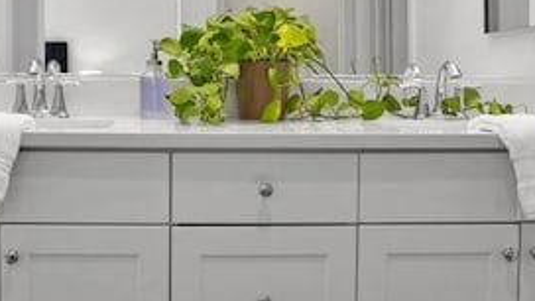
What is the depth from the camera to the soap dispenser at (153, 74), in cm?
181.1
